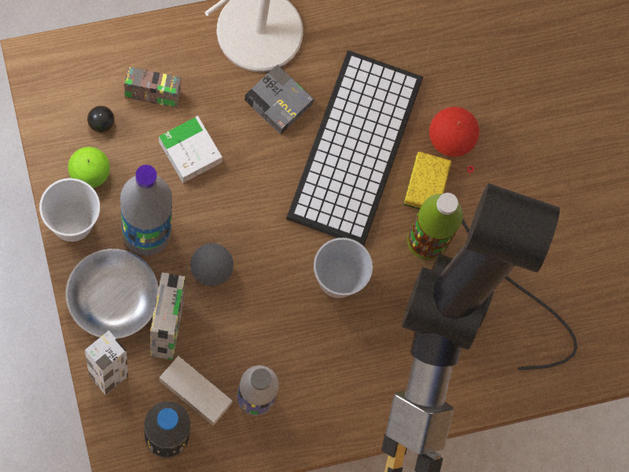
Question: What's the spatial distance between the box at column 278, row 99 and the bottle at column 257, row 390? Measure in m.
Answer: 0.50 m

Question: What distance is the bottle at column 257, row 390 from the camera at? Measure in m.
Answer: 2.70 m

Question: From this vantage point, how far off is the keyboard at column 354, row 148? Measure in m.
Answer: 2.94 m

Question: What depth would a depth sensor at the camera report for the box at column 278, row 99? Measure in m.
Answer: 2.94 m

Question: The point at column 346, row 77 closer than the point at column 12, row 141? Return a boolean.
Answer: true

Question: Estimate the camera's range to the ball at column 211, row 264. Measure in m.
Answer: 2.82 m

